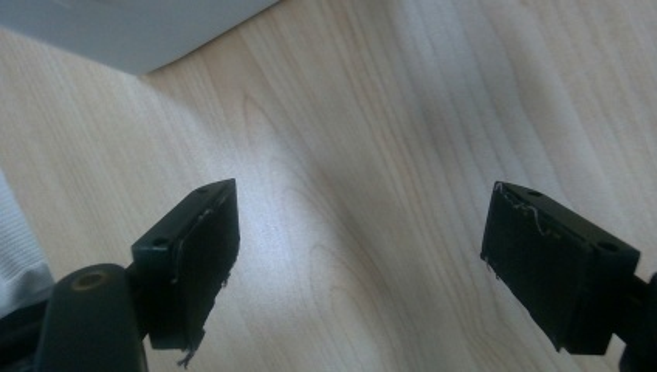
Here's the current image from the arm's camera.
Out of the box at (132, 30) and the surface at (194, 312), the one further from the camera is the box at (132, 30).
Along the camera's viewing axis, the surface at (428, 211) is 15 cm out.
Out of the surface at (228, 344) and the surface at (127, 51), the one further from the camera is the surface at (228, 344).
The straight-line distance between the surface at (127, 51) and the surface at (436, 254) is 15 cm.
